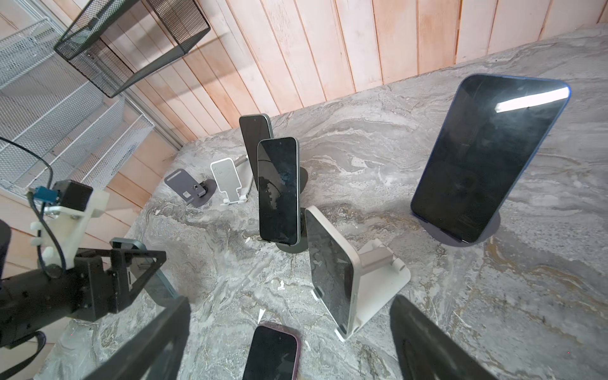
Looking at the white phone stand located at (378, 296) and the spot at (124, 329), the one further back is the spot at (124, 329).
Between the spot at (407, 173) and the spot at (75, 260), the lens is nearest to the spot at (75, 260).
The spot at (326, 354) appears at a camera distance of 25.8 centimetres.
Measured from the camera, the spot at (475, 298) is 22.7 centimetres away.
